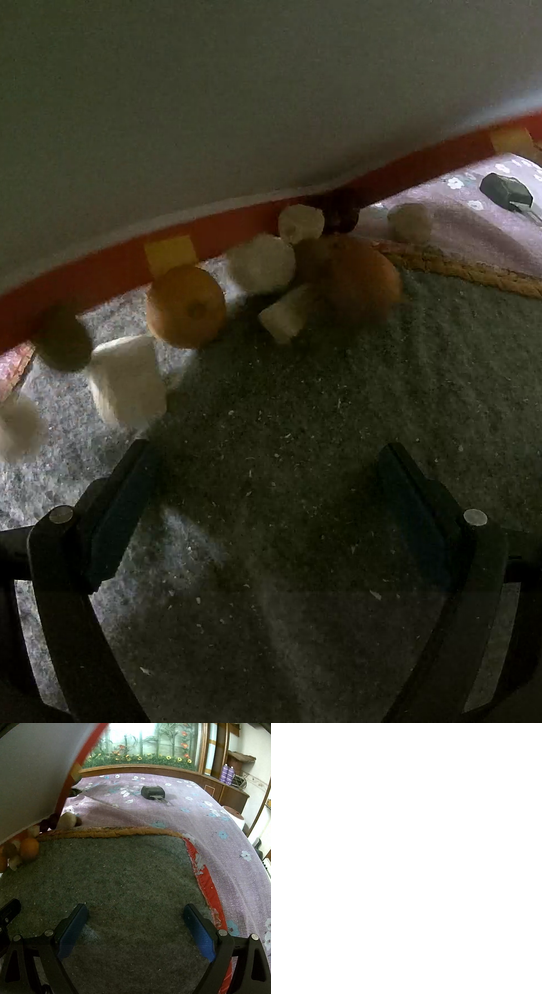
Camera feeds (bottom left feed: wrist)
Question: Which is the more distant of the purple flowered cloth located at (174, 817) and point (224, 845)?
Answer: purple flowered cloth located at (174, 817)

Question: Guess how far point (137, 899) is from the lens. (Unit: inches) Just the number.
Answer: 4.6

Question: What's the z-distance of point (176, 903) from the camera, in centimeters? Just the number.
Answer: 11.2

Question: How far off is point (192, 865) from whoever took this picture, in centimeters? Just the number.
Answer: 13.8

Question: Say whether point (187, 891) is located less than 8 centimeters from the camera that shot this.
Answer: no

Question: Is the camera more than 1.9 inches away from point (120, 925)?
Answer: yes

